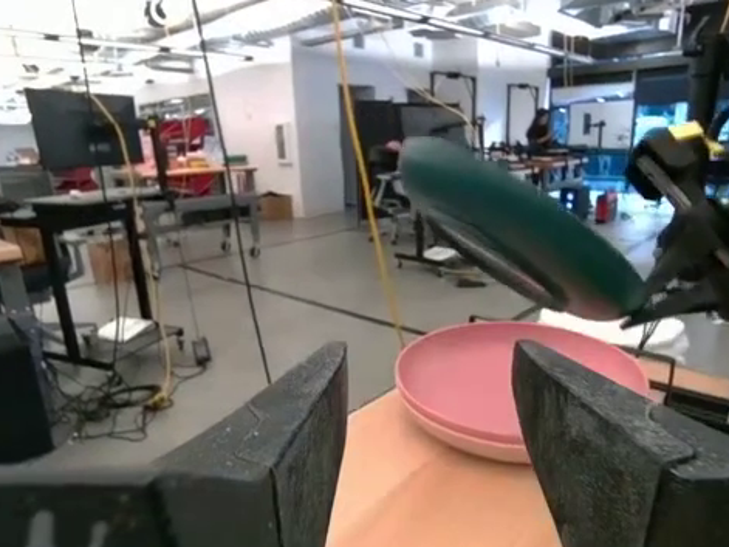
How much more forward travel do the fingers need to be level with the pink plate at pixel (454, 364)?
=> about 31 centimeters
Still short of the teal plate at pixel (554, 242) after the jaws advance 6 centimeters straight ahead? (yes/no)
=> yes
is it lined up with the teal plate at pixel (554, 242) within 3.8 centimeters or not
(yes/no)
=> no
